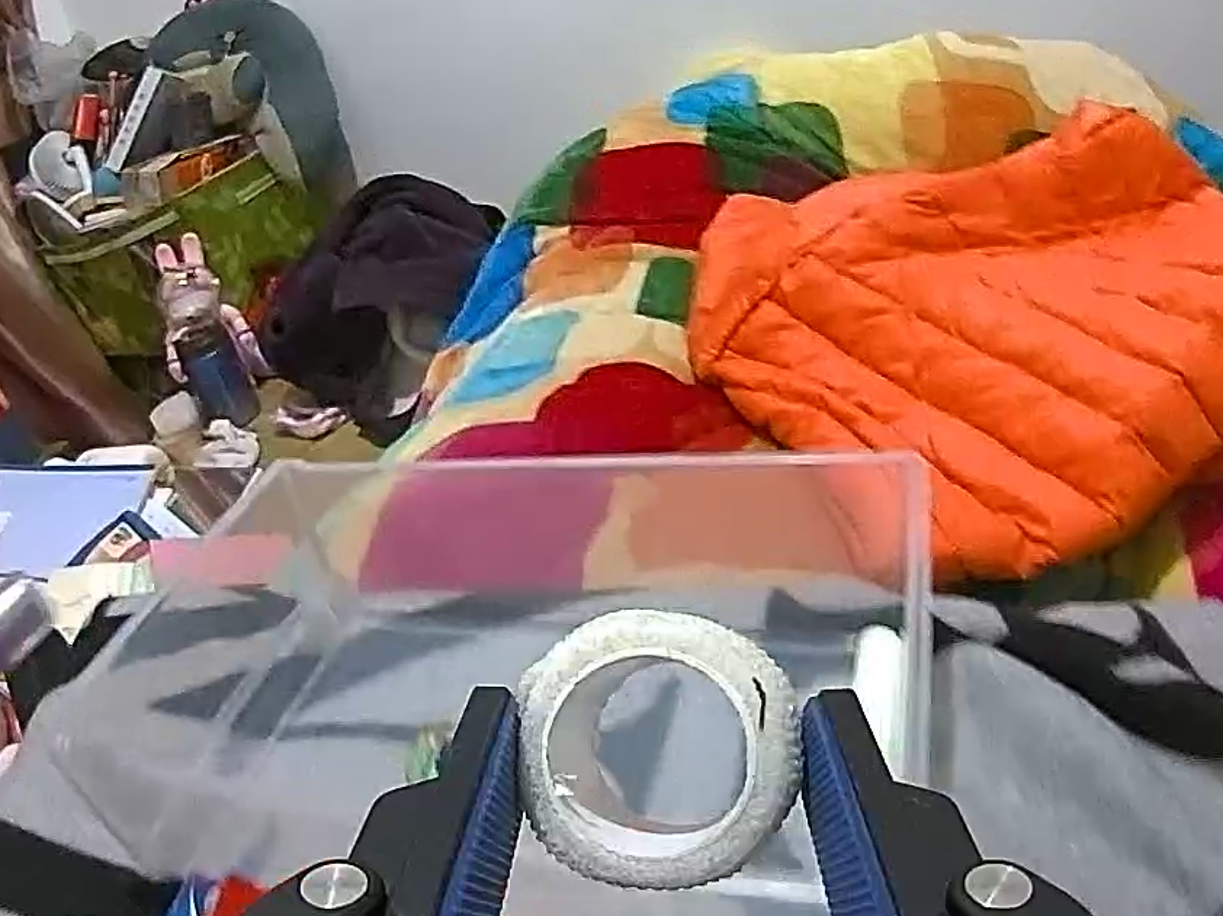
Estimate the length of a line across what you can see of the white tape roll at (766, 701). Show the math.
Actual span: about 3.8 cm
Edge pixels: (655, 609), (664, 892)
Apparent span = sqrt((664 - 655)^2 + (892 - 609)^2) = 283 px
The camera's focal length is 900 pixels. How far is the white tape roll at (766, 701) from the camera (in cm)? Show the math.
Distance from the camera = focal length * actual span / apparent span = 900 * 3.8 / 283 = 12.1 cm
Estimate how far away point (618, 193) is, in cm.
85.7
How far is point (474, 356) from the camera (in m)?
0.840
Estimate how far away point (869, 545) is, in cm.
30.5
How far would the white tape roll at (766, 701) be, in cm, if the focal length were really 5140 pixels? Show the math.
Distance from the camera = focal length * actual span / apparent span = 5140 * 3.8 / 283 = 69.0 cm
